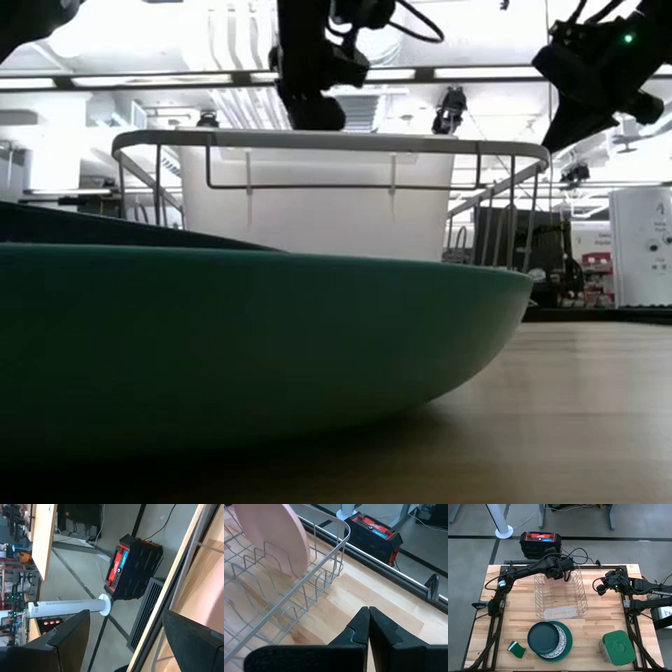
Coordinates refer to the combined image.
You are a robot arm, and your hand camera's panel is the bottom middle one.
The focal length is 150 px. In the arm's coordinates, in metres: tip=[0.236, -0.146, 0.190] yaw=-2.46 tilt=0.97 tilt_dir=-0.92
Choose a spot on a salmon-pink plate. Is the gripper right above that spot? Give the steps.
Salmon-pink plate: pixel (275, 536)
Spot straight below the gripper: (358, 661)
Error right in the picture ≈ -0.162 m
Error up in the picture ≈ 0.191 m
Picture right, in the arm's axes = (cos(yaw), sin(yaw)) = (cos(-2.46), sin(-2.46)) = (-0.777, -0.630)
Picture up, in the arm's axes = (-sin(yaw), cos(yaw)) = (0.630, -0.777)
Move = error right · picture right + error up · picture up = -0.162 · (-0.777, -0.630) + 0.191 · (0.630, -0.777) = (0.246, -0.046) m
New position = tip + move = (0.236, -0.146) + (0.246, -0.046) = (0.482, -0.192) m
Distance to move = √(0.246² + (-0.046)²) = 0.250 m
Lined up (within 0.02 m)? 0.250 ≥ 0.02, so no
